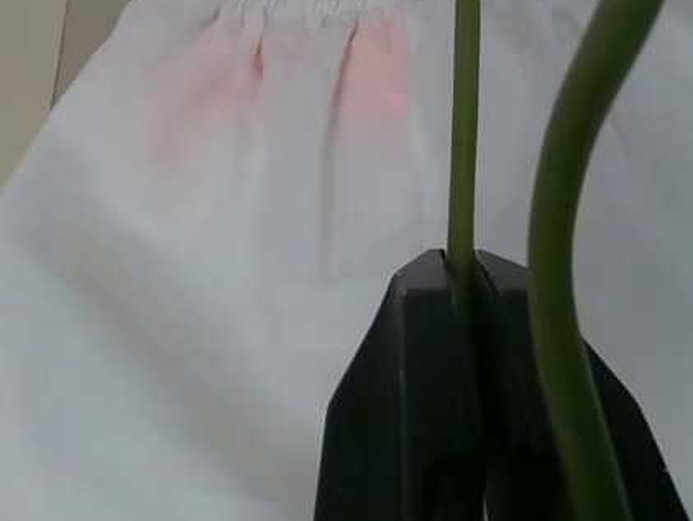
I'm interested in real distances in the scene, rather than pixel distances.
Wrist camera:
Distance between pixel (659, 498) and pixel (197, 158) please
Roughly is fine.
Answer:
21 cm
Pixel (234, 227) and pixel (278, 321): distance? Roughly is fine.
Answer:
4 cm
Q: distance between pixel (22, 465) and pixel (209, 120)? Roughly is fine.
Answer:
14 cm
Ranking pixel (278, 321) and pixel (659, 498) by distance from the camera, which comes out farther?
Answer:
pixel (278, 321)
